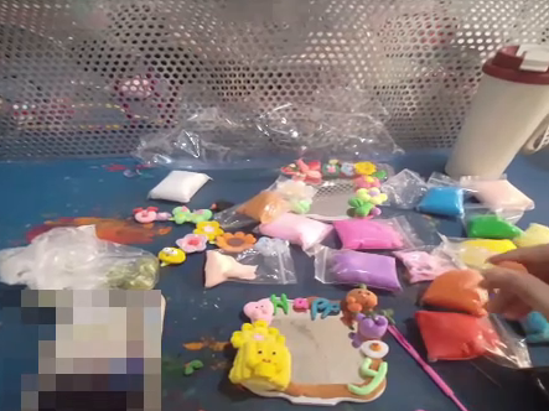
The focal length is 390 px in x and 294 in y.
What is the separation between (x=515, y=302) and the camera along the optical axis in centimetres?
24.4

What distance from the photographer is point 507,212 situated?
437 millimetres

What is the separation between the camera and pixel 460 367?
28.1cm

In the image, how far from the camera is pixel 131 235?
1.369 ft

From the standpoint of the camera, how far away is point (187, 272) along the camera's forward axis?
36.5 centimetres

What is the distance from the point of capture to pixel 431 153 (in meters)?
0.543

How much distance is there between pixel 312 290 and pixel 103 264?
18.7 centimetres

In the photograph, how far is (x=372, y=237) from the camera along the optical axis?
39.4cm

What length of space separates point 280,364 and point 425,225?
10.55 inches

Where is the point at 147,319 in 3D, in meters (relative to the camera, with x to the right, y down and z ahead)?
(-0.100, 0.120, 0.302)

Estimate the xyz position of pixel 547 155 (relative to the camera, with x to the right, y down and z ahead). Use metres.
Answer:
(0.391, -0.094, 0.576)

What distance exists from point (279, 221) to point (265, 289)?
0.096 metres

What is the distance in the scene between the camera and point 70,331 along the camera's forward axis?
0.277 metres

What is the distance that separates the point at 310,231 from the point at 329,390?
0.618 ft

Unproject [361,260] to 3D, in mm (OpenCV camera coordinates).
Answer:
(78, 65, 347)

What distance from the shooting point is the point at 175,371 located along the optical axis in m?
0.281
